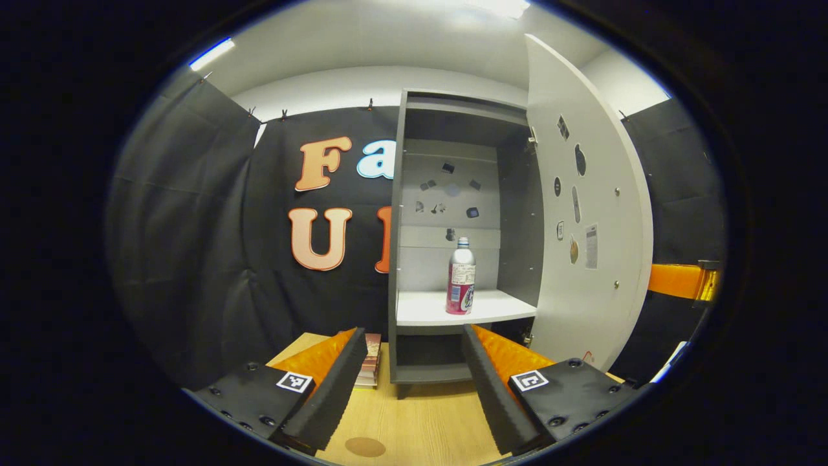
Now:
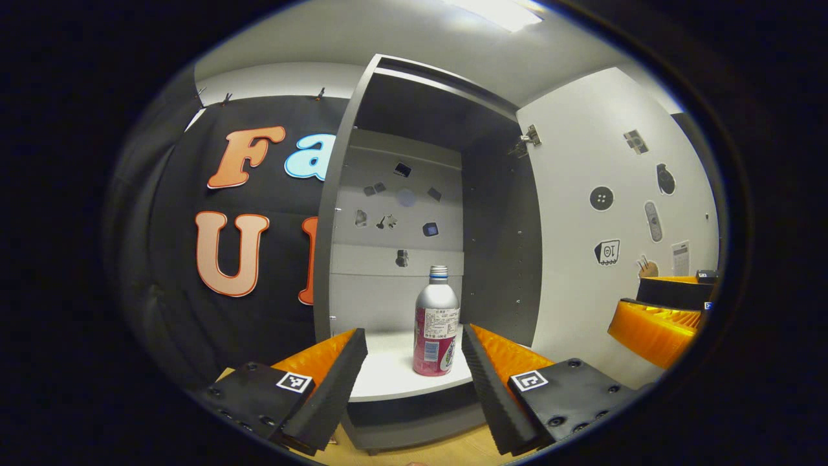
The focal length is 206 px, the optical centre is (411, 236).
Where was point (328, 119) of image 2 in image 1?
[384, 126]
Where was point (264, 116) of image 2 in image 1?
[328, 129]
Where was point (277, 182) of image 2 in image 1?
[353, 182]
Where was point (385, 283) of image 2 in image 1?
[438, 254]
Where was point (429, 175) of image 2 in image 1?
[470, 169]
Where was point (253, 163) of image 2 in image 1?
[331, 169]
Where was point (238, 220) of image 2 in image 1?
[326, 213]
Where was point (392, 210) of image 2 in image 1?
[442, 200]
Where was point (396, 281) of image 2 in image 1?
[446, 252]
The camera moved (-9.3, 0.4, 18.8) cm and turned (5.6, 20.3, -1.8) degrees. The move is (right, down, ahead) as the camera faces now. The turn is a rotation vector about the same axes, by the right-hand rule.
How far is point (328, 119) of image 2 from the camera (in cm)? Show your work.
In image 1: (384, 126)
Lens distortion: too large to triangulate
Depth ≈ 72.6 cm
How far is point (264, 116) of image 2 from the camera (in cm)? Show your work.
In image 1: (328, 129)
Lens distortion: too large to triangulate
Depth ≈ 58.7 cm
